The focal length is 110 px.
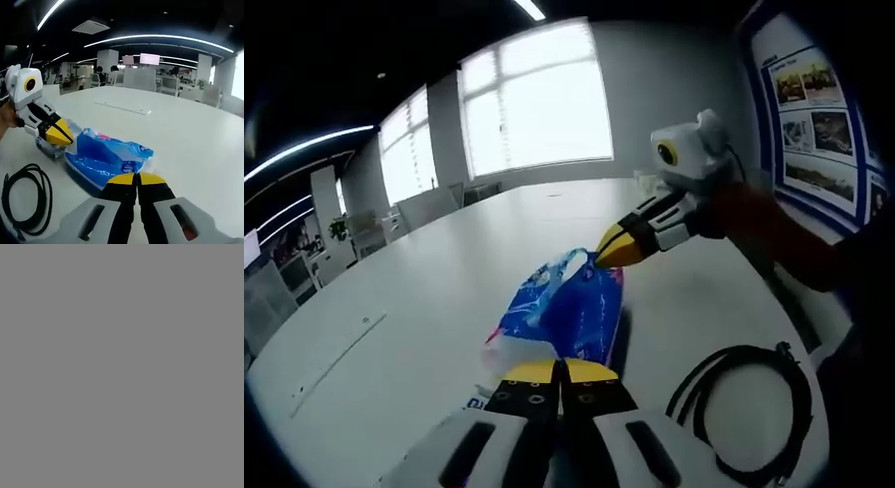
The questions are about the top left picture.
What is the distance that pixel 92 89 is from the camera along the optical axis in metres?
1.05

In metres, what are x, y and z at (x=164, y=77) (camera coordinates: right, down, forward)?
(0.990, -1.078, 2.314)

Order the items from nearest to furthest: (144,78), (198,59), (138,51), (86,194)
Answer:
1. (86,194)
2. (144,78)
3. (198,59)
4. (138,51)

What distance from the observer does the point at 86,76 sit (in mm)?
5024

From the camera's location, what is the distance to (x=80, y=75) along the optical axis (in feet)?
16.16

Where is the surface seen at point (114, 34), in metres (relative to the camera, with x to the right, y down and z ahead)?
(-0.410, -3.440, 3.224)

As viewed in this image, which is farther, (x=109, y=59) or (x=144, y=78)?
(x=109, y=59)

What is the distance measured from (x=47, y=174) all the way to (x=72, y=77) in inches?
227.54

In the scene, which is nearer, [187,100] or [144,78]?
[187,100]

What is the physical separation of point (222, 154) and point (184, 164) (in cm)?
14.8

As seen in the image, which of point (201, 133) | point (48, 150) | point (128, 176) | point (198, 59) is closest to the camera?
point (128, 176)

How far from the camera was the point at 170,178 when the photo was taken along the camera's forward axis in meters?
0.16

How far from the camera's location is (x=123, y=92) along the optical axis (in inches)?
35.01

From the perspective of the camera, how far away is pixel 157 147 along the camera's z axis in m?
0.25

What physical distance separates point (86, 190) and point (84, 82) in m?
5.55

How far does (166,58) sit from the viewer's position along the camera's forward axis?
4.27 metres

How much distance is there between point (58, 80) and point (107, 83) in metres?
3.19

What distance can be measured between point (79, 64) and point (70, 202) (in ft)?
19.53

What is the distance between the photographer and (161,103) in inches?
23.97

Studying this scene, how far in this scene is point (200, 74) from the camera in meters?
3.76

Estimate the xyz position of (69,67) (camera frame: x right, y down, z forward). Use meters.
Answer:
(-2.816, -2.799, 4.628)

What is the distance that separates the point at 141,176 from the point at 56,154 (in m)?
0.18

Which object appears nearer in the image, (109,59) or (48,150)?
(48,150)
